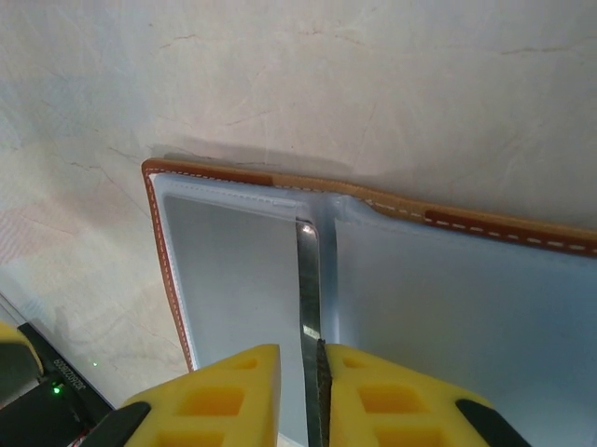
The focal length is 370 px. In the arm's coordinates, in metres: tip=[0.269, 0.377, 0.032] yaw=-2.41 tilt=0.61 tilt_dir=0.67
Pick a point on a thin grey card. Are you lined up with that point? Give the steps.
Thin grey card: pixel (308, 279)
Where the gripper would land if lowered straight down: (316, 344)
Error right in the image ≈ -0.002 m
Error up in the image ≈ 0.020 m
Image right, in the arm's axes = (cos(yaw), sin(yaw)) = (cos(-2.41), sin(-2.41)) = (-0.744, -0.668)
Image up, in the arm's axes = (-sin(yaw), cos(yaw)) = (0.668, -0.744)
Move = error right · image right + error up · image up = -0.002 · (-0.744, -0.668) + 0.020 · (0.668, -0.744) = (0.015, -0.014) m
Goal = tip + move = (0.269, 0.377) + (0.015, -0.014) = (0.284, 0.363) m
Distance to move = √(0.015² + (-0.014)²) = 0.021 m
Lined up (within 0.02 m)? 0.021 ≥ 0.02, so no
